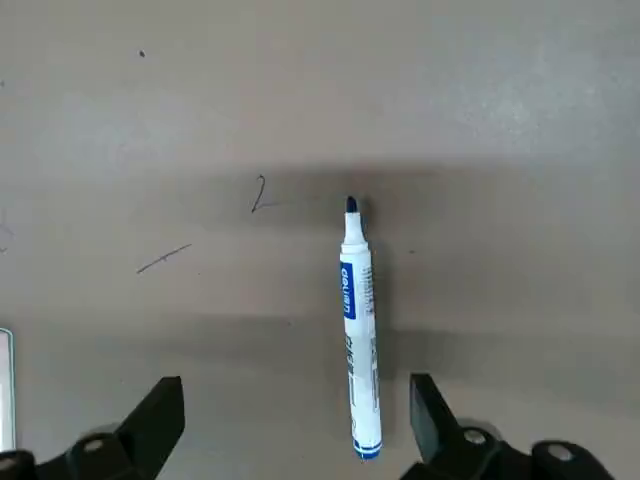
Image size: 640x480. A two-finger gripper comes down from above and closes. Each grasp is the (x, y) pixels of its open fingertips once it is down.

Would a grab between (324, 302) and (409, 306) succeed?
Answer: Yes

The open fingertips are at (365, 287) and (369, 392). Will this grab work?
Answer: No

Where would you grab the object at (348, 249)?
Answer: [[331, 323], [403, 326]]

